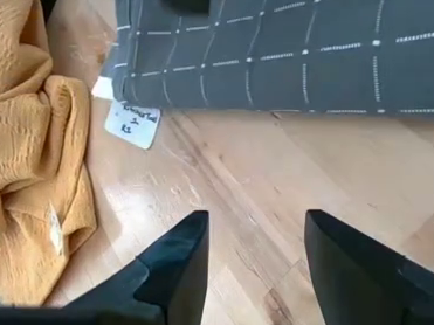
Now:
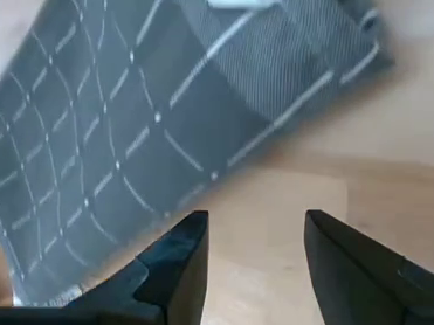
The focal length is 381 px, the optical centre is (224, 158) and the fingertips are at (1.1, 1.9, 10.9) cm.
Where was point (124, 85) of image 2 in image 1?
out of view
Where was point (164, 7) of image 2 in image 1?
out of view
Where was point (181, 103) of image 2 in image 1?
[409, 46]
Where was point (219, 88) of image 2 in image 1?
out of view
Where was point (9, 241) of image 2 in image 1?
[138, 42]
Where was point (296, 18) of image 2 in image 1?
out of view
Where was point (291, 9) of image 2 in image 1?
out of view
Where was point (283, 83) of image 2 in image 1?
out of view
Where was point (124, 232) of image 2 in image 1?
[266, 101]
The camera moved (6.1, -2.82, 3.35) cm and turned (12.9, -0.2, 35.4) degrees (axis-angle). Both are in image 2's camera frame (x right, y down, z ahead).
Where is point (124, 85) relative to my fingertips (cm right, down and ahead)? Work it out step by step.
Match in image 1: out of view, so can't triangulate
Estimated depth ≈ 15.7 cm
Right of the camera = (x - centre x) · depth / focal length = (124 - 224) · 15.7 / 381 = -4.1 cm
Down from the camera = (y - centre y) · depth / focal length = (85 - 158) · 15.7 / 381 = -3.0 cm
From the fingertips = (right, down, depth) - fingertips = (-4.1, -3.0, 15.7) - (1.1, 1.9, 10.9) = (-5.2, -4.9, 4.8) cm
If I closed now, would that point be between the fingertips? no
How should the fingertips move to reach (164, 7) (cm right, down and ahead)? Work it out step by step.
Match in image 1: out of view, so can't triangulate
Estimated depth ≈ 13.0 cm
Right of the camera = (x - centre x) · depth / focal length = (164 - 224) · 13.0 / 381 = -2.0 cm
Down from the camera = (y - centre y) · depth / focal length = (7 - 158) · 13.0 / 381 = -5.2 cm
From the fingertips = (right, down, depth) - fingertips = (-2.0, -5.2, 13.0) - (1.1, 1.9, 10.9) = (-3.1, -7.1, 2.1) cm
If I closed now, would that point be between the fingertips? no
